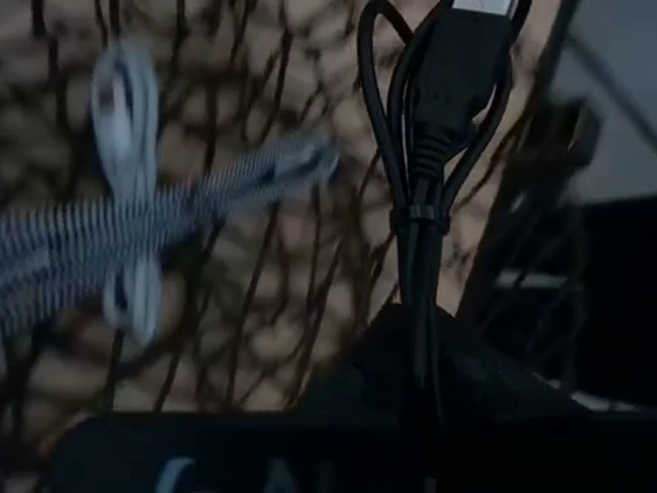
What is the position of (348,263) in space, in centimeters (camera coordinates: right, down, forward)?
(1.3, 1.0, 26.5)

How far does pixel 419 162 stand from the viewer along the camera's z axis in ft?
0.324

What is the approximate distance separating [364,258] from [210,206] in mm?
95

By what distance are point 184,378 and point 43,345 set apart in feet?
0.201

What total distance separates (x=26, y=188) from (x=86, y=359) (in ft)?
0.257

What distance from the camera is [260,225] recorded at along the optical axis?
0.240 m

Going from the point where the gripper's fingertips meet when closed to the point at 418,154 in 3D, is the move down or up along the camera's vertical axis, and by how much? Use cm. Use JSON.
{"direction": "up", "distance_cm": 4.1}

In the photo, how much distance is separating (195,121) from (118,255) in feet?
0.249

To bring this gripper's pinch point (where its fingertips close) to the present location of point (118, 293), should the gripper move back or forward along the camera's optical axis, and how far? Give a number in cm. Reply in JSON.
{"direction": "forward", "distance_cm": 9.1}

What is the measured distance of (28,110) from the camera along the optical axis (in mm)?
198

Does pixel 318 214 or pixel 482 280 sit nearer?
pixel 318 214

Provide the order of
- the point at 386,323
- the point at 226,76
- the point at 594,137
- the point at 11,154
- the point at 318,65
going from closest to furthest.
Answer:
the point at 386,323
the point at 11,154
the point at 226,76
the point at 318,65
the point at 594,137

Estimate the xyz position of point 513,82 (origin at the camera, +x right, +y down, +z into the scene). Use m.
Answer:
(0.140, -0.124, 0.322)

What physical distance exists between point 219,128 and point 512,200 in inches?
8.53

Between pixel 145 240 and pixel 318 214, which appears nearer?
pixel 145 240

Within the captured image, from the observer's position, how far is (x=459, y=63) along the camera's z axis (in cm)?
10.9

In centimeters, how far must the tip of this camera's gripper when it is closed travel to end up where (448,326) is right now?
2.1

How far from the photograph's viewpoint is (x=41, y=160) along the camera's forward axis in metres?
0.200

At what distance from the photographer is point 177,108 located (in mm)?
222

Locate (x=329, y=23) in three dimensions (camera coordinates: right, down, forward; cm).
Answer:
(0.1, -12.8, 25.6)

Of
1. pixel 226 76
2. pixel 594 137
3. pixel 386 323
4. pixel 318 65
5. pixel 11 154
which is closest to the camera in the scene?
pixel 386 323

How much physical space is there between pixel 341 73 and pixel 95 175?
0.466ft

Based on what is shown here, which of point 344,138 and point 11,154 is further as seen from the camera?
point 344,138

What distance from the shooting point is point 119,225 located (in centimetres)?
19.6

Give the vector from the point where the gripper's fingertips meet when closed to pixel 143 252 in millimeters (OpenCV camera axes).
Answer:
(-101, -17, 93)

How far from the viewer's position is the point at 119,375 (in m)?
0.216

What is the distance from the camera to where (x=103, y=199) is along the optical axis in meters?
0.210
